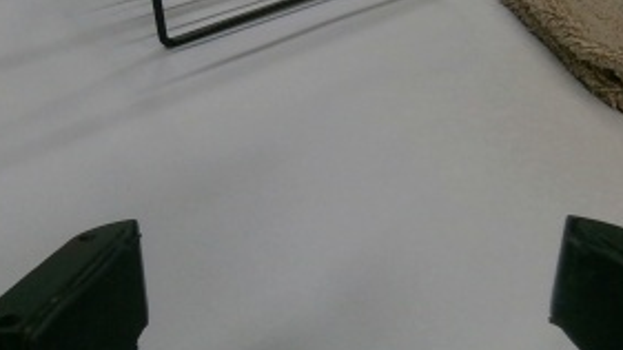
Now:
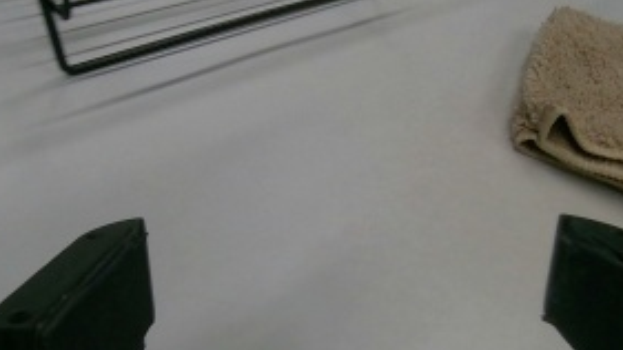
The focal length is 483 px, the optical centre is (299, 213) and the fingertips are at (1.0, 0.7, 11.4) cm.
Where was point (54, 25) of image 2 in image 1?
[160, 1]
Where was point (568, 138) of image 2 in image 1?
out of view
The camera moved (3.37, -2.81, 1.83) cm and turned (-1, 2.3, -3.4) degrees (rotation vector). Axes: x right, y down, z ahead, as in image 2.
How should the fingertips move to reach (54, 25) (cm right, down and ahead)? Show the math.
Match in image 1: (160, 1)
Lens distortion: small
Corrected for the turn = (160, 1) rotated by (1, -2.3, 3.4) degrees = (151, -20)
Parallax in x = 151 − 54 = 97 px
Pixels from centre = 151 − 299 = -148 px
Depth = (focal length × move right − pixels from centre × move ahead) ÷ parallax = (483 × 3.37 − (-148) × 1.83) ÷ 97 = (1627.71 − (-270.84)) ÷ 97 = 1898.55 ÷ 97 = 19.6 cm
Right of the camera ≈ -10.1 cm
Down from the camera ≈ -7.7 cm
From the fingertips = (right, down, depth) − fingertips = (-10.1, -7.7, 19.6) − (1.0, 0.7, 11.4) = (-11.1, -8.4, 8.2) cm
Between the fingers? no
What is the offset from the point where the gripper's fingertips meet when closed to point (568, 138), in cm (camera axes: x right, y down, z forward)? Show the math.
Match in image 1: out of view, so can't triangulate
Estimated depth ≈ 23.2 cm
Right of the camera = (x − centre x) × depth ÷ focal length = (568 − 299) × 23.2 ÷ 483 = 12.9 cm
Down from the camera = (y − centre y) × depth ÷ focal length = (138 − 213) × 23.2 ÷ 483 = -3.6 cm
From the fingertips = (right, down, depth) − fingertips = (12.9, -3.6, 23.2) − (1.0, 0.7, 11.4) = (11.9, -4.3, 11.8) cm
Between the fingers? no
